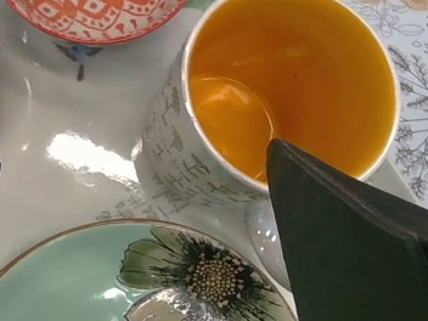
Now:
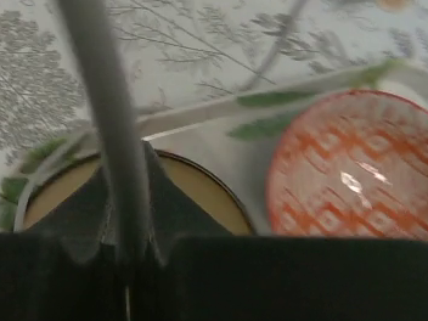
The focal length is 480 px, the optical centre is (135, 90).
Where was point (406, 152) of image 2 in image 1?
out of view
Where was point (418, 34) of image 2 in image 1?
out of view
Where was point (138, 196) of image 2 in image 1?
on the gripper
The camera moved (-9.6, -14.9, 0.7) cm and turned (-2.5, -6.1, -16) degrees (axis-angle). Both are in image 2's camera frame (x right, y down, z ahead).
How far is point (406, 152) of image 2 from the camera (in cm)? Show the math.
Same point in image 1: out of view, so can't triangulate
Depth by eye ≈ 28.4 cm
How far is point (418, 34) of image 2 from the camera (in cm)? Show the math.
Same point in image 1: out of view, so can't triangulate
Depth by eye ≈ 33.7 cm
